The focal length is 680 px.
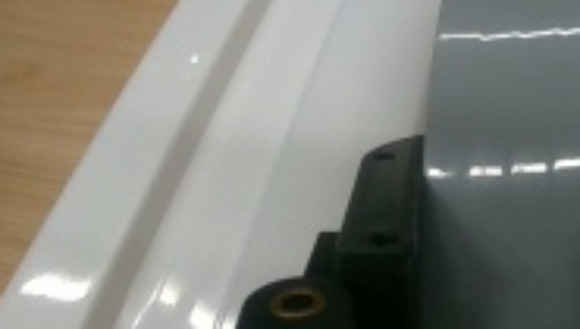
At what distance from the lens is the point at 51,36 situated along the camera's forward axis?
28.2cm

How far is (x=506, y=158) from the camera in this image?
9.4cm

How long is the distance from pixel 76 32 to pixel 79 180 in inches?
4.13

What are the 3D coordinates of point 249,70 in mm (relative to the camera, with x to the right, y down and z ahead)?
(-11, -29, 220)

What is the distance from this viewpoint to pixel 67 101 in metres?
0.260

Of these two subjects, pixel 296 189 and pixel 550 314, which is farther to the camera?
pixel 296 189

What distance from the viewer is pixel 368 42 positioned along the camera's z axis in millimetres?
219

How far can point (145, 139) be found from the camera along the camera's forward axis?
199 millimetres

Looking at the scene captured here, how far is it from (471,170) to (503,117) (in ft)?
0.035

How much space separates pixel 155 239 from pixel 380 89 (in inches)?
3.03

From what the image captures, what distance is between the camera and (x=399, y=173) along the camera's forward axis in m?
0.093

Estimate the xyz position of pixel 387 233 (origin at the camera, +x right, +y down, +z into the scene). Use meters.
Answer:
(0.011, 0.008, 0.078)

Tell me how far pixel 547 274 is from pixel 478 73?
1.38 inches

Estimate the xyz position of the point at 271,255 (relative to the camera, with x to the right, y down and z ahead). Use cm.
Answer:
(-0.4, 2.4, 18.2)

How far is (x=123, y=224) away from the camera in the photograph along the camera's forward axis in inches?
7.22

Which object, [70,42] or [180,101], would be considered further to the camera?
[70,42]

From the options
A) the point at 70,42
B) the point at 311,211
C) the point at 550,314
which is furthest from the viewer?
the point at 70,42

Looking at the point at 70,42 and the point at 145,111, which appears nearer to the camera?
the point at 145,111

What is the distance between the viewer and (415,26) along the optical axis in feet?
0.722

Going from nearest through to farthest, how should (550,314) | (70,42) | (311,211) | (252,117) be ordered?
(550,314) → (311,211) → (252,117) → (70,42)

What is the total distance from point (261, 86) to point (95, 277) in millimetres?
75

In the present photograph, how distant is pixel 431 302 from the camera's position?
98 millimetres
